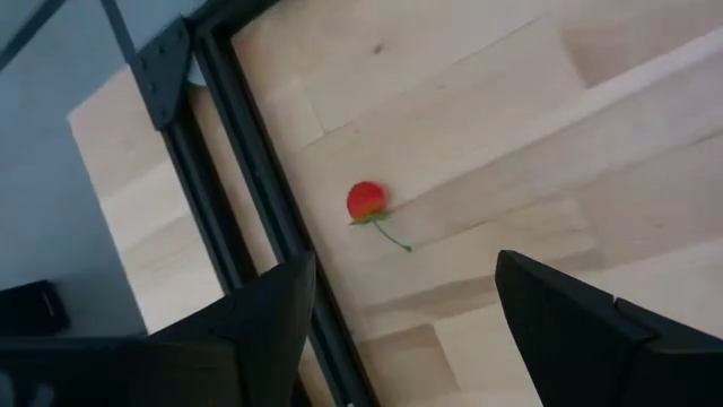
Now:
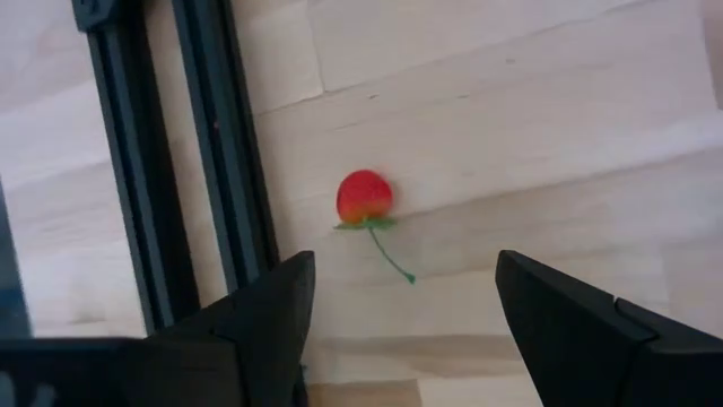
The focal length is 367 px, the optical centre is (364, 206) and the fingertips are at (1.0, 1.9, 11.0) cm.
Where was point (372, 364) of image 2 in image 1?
[398, 318]
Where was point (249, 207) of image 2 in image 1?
[290, 225]
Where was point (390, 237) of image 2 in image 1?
[389, 224]
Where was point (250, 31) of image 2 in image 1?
[266, 103]
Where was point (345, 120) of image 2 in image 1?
[342, 150]
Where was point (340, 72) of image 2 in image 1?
[333, 117]
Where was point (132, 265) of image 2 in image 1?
[219, 283]
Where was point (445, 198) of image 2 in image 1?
[421, 188]
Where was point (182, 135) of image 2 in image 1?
[235, 185]
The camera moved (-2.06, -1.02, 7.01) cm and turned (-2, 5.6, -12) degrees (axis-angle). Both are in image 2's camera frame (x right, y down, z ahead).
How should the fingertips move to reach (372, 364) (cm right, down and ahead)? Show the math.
Match in image 1: (398, 318)
Lens distortion: small
Corrected for the turn = (398, 318) rotated by (2, -5.6, 12) degrees = (340, 305)
Shift in y = 305 - 364 = -59 px
Pixels from centre = 305 - 206 = 99 px
Depth = (focal length · move down - pixels from centre · move ahead) / shift = (367 · (-1.02) - 99 · 7.01) / (-59) = (-374.34 - 693.99) / (-59) = -1068.33 / (-59) = 18.1 cm
Right of the camera = (x - centre x) · depth / focal length = (372 - 364) · 18.1 / 367 = 0.4 cm
Down from the camera = (y - centre y) · depth / focal length = (364 - 206) · 18.1 / 367 = 7.8 cm
Offset = (right, down, depth) - fingertips = (0.4, 7.8, 18.1) - (1.0, 1.9, 11.0) = (-0.6, 5.9, 7.1) cm
If I closed now, would that point be between the fingertips? no
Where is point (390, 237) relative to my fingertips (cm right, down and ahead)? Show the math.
Match in image 1: (389, 224)
Lens distortion: small
Corrected for the turn = (389, 224) rotated by (2, -5.6, 12) degrees = (350, 212)
Shift in x = 350 - 390 = -40 px
Pixels from centre = 350 - 364 = -14 px
Depth = (focal length · move right - pixels from centre · move ahead) / shift = (367 · (-2.06) - (-14) · 7.01) / (-40) = (-756.02 - (-98.14)) / (-40) = -657.88 / (-40) = 16.4 cm
Right of the camera = (x - centre x) · depth / focal length = (390 - 364) · 16.4 / 367 = 1.2 cm
Down from the camera = (y - centre y) · depth / focal length = (237 - 206) · 16.4 / 367 = 1.4 cm
Offset = (right, down, depth) - fingertips = (1.2, 1.4, 16.4) - (1.0, 1.9, 11.0) = (0.2, -0.5, 5.4) cm
If I closed now, would that point be between the fingertips? no
